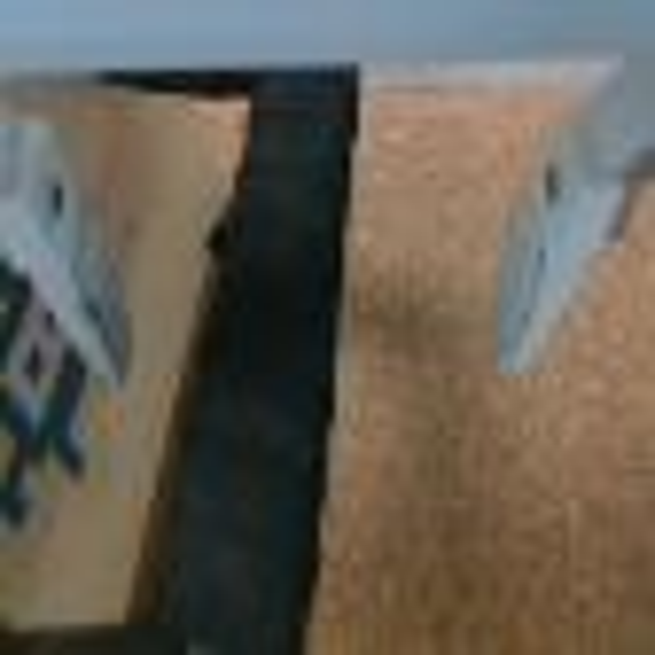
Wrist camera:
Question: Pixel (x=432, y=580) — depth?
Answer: 29.8 cm.

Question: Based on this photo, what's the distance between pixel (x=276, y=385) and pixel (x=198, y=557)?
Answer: 3.7 cm.

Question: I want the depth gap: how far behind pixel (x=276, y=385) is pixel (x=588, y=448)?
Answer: 16.0 cm.

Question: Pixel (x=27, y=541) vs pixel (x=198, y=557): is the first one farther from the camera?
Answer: Yes.

